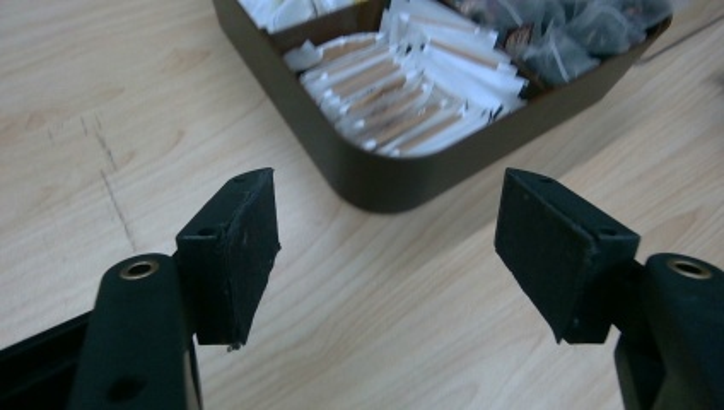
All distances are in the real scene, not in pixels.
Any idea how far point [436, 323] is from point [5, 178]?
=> Close to 274 mm.
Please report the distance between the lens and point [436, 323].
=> Close to 203 mm.
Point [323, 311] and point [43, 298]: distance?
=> Somewhere around 150 mm.
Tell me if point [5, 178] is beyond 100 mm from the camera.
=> Yes
